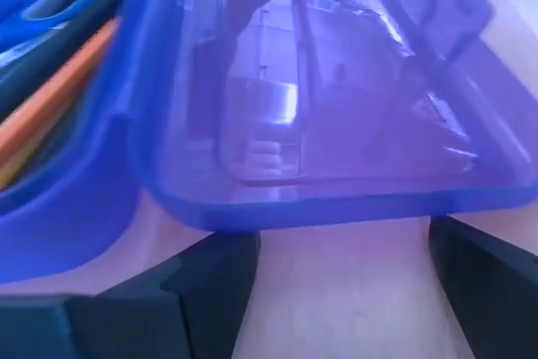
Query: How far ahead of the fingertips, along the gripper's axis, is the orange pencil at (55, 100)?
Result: The orange pencil at (55, 100): 38 mm.
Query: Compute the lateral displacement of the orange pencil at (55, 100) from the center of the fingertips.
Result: 118 mm left, roughly.
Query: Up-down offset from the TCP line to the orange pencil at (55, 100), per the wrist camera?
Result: That's 40 mm up, gripper frame.
